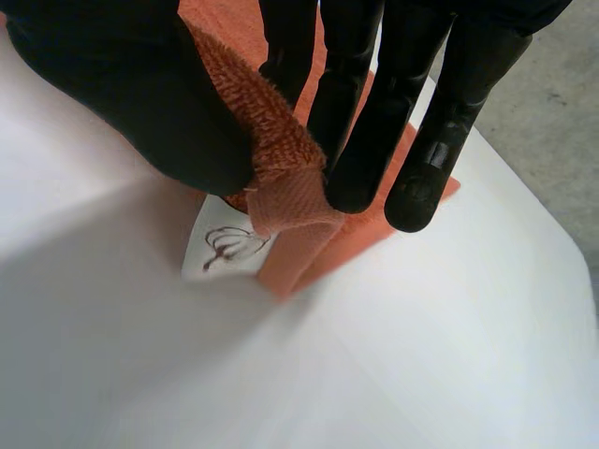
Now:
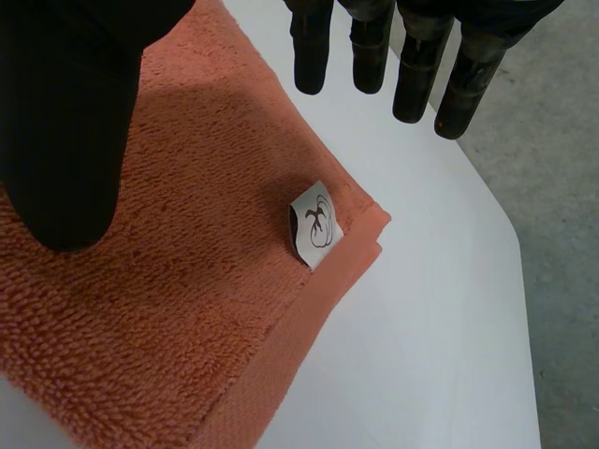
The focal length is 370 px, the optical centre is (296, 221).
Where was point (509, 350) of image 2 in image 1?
[581, 380]
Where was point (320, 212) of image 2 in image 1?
moved
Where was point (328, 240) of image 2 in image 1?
moved
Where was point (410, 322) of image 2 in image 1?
[469, 351]
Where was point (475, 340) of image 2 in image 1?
[540, 369]
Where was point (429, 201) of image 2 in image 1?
[482, 232]
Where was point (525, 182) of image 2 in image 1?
[589, 203]
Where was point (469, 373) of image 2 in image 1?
[535, 403]
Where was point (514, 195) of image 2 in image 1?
[577, 217]
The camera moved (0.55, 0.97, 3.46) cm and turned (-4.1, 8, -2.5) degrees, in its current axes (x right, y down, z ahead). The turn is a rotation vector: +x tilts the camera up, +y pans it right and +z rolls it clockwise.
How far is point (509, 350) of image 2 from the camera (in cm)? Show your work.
In image 1: (581, 380)
Lens distortion: small
Corrected for the turn = (581, 380) rotated by (4.1, -8, 2.5) degrees = (495, 347)
Shift in x = 495 - 509 = -14 px
Pixels from centre = 495 - 296 = 199 px
Depth = (focal length * move right - pixels from centre * move ahead) / shift = (370 * 0.55 - 199 * 3.46) / (-14) = (203.5 - 688.54) / (-14) = -485.04 / (-14) = 34.6 cm
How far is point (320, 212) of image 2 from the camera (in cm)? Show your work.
In image 1: it moved, so can't triangulate
Depth by eye ~ 18.7 cm
